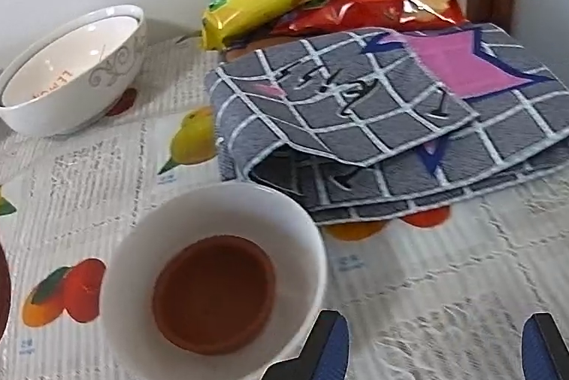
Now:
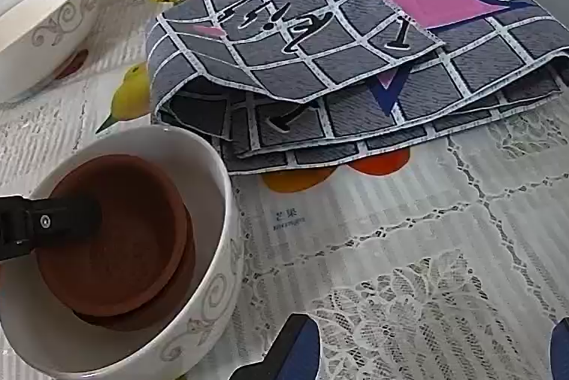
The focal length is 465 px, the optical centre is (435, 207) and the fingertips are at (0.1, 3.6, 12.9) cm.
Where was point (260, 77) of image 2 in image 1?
[324, 139]
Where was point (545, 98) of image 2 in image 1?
[561, 164]
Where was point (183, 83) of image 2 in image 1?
[270, 149]
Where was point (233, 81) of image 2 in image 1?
[306, 146]
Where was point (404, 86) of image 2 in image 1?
[446, 152]
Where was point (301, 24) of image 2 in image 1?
[352, 89]
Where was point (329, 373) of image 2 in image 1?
out of view
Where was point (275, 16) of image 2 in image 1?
[328, 80]
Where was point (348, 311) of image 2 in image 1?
[407, 339]
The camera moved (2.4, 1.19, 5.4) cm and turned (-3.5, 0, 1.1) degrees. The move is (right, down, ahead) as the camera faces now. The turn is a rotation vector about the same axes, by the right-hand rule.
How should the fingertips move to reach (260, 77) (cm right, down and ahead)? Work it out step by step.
In image 1: (324, 139)
Lens distortion: too large to triangulate
Depth ≈ 24.1 cm
Right of the camera ≈ -9.8 cm
Down from the camera ≈ -7.3 cm
Offset = (right, down, depth) - fingertips = (-9.8, -7.3, 24.1) - (0.1, 3.6, 12.9) = (-9.9, -10.9, 11.2) cm
Between the fingers? no
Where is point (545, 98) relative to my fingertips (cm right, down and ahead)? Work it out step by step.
In image 1: (561, 164)
Lens distortion: small
Without the rotation = (561, 164) rotated by (3.5, 0, -1.1) degrees = (561, 133)
Disparity in y = 133 - 98 = 35 px
Pixels from centre = 133 - 207 = -74 px
Depth = (focal length * move down - pixels from centre * move ahead) / disparity = (465 * 1.19 - (-74) * 5.4) / 35 = (553.35 - (-399.6)) / 35 = 952.95 / 35 = 27.2 cm
Right of the camera ≈ 6.7 cm
Down from the camera ≈ -6.6 cm
Offset = (right, down, depth) - fingertips = (6.7, -6.6, 27.2) - (0.1, 3.6, 12.9) = (6.6, -10.2, 14.3) cm
Between the fingers? no
